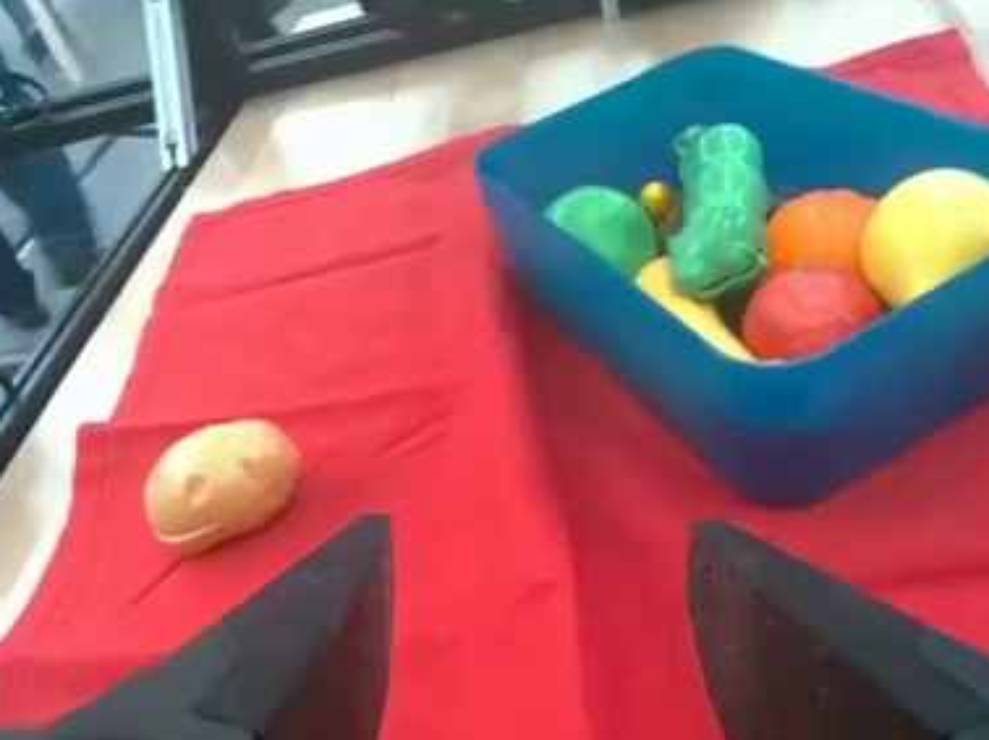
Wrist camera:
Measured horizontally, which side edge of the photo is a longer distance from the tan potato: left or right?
right
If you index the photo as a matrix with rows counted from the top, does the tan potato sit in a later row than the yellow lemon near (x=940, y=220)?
yes
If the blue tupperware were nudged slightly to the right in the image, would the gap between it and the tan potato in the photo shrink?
no
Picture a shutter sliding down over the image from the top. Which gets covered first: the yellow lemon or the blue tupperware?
the yellow lemon
